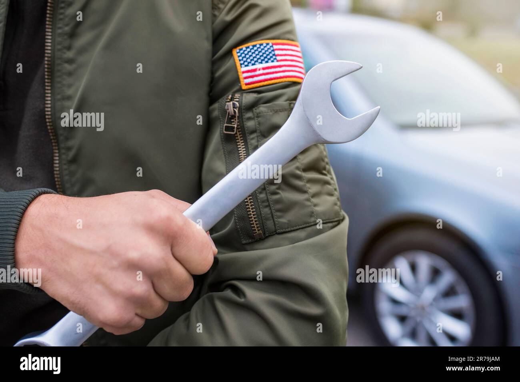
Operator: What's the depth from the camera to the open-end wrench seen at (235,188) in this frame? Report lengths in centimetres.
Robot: 52.4
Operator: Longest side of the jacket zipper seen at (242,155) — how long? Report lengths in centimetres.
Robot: 11.5
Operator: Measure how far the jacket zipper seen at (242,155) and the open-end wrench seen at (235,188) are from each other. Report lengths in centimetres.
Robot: 4.0
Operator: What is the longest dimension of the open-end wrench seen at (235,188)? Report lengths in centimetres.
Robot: 32.8
